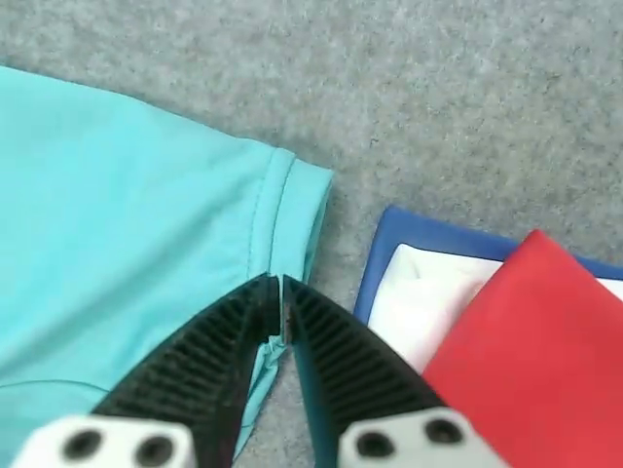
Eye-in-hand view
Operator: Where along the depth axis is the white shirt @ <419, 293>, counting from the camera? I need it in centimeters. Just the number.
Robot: 16.3
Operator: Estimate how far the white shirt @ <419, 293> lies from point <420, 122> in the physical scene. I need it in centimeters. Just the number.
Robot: 6.8
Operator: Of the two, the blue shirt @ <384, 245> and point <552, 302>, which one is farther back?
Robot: blue shirt @ <384, 245>
